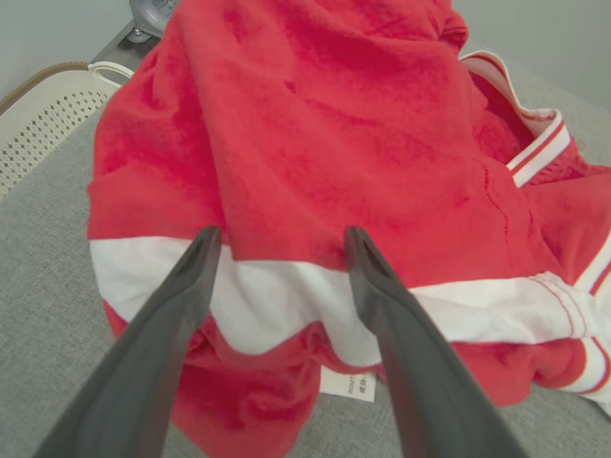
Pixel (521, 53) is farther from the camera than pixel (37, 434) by 36.9 cm.
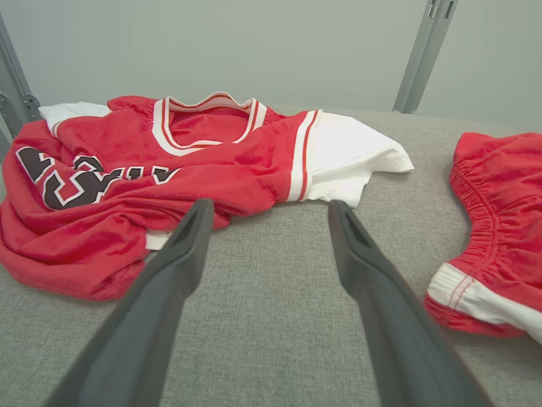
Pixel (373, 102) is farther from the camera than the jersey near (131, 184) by 52.4 cm.
